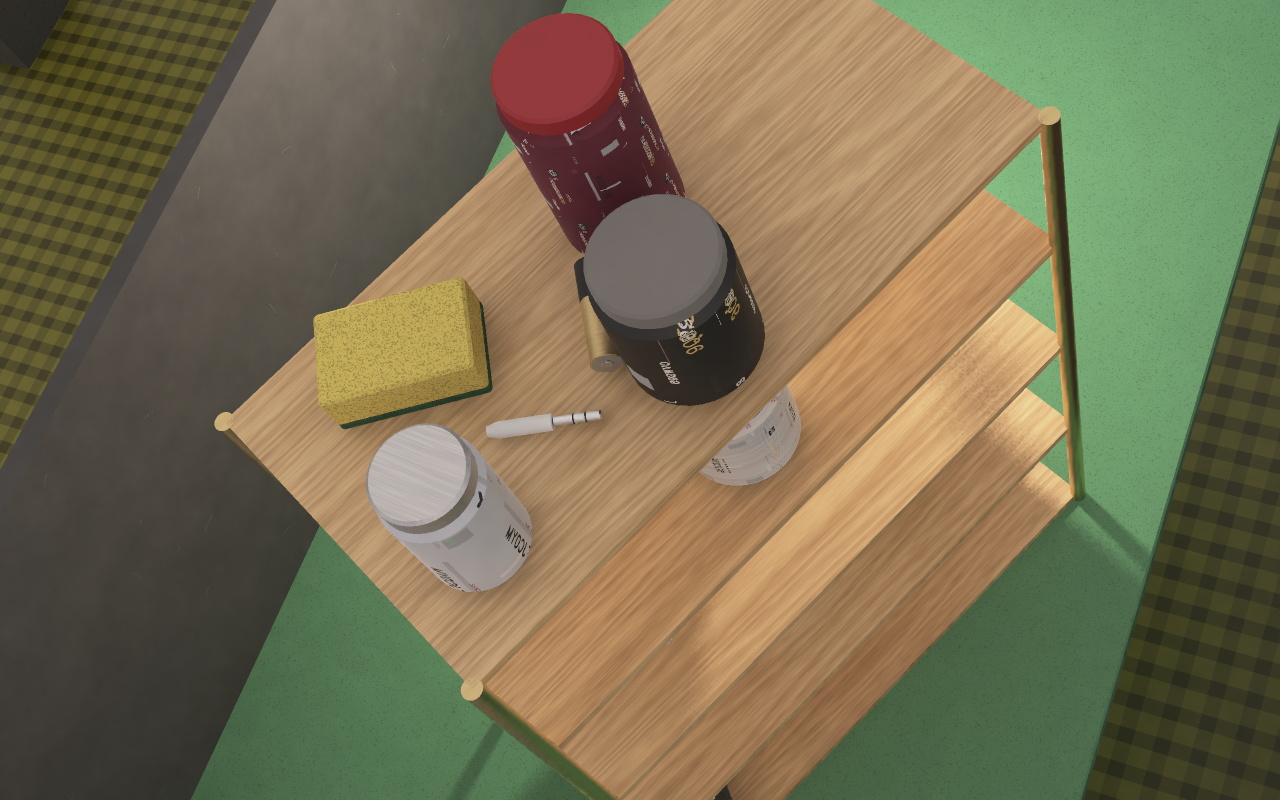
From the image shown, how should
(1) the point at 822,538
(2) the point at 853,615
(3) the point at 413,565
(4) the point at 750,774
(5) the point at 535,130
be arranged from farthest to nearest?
(4) the point at 750,774 → (2) the point at 853,615 → (1) the point at 822,538 → (3) the point at 413,565 → (5) the point at 535,130

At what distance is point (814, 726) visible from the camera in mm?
1498

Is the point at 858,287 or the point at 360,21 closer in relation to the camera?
the point at 858,287

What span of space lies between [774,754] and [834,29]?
68.3 centimetres

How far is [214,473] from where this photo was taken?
153.9 cm

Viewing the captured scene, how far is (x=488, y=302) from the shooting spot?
106.1cm

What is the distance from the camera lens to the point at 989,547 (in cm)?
152.7

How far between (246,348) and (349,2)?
1.074 feet

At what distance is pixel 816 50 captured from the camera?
107.9cm

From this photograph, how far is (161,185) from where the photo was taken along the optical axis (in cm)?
140.2

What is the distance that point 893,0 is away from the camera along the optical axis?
1.819 metres

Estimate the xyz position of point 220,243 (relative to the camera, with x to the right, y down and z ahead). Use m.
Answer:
(-0.359, -0.134, 1.468)

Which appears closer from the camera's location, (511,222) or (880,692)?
(511,222)

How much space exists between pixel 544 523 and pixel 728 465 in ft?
0.513

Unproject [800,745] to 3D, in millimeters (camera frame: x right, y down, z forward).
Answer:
(140, 301, 1494)

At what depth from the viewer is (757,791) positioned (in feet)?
4.877

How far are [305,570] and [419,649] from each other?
0.511 ft
